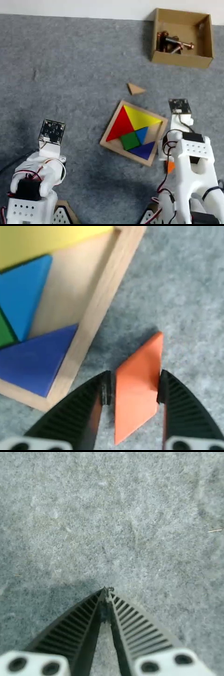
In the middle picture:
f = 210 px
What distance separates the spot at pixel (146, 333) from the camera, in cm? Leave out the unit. 11.9
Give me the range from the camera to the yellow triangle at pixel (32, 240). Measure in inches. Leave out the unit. 4.1
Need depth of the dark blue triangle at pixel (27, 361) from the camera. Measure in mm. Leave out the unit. 120
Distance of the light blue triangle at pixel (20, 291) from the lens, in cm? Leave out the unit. 11.0
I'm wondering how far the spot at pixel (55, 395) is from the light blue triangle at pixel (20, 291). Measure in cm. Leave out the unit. 6.1
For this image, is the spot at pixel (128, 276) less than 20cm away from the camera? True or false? true
